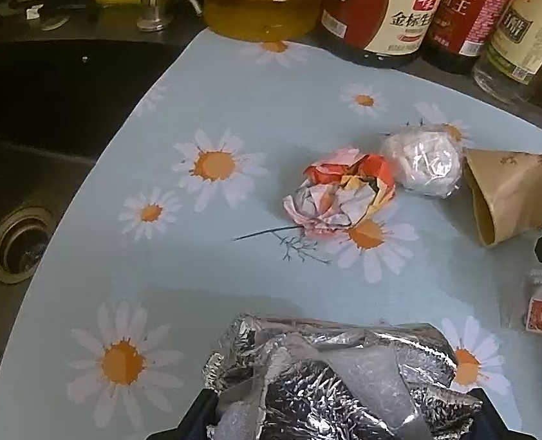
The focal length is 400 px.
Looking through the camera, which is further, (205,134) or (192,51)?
(192,51)

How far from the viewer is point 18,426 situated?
0.161m

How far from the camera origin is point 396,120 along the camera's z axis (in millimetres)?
298

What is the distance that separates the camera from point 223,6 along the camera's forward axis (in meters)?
0.327

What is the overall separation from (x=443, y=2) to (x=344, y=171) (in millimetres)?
229

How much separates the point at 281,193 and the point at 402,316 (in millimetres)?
105

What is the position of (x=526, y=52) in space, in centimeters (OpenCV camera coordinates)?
(21.4, -16.4, 28.1)

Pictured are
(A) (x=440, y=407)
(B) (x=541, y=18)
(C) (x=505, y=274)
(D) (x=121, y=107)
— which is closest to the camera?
(A) (x=440, y=407)

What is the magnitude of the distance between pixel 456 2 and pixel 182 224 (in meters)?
0.298

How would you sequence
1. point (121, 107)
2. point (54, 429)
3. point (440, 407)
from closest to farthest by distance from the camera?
point (440, 407), point (54, 429), point (121, 107)

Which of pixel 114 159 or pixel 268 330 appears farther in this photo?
pixel 114 159

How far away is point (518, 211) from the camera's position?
223 mm

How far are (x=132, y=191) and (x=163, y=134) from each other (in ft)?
0.167

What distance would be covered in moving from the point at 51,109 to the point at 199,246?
36.5cm

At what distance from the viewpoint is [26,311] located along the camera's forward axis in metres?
0.196

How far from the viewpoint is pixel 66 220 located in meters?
0.229

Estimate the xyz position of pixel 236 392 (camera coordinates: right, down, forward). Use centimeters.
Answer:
(-1.0, 4.5, 9.8)

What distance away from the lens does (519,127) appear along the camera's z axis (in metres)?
0.319

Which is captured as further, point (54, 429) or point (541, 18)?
point (541, 18)

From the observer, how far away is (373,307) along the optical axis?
210mm

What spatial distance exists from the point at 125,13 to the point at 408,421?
454mm

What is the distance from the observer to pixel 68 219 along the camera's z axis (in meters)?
0.230

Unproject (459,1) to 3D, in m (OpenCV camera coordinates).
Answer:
(0.154, -0.207, 0.291)
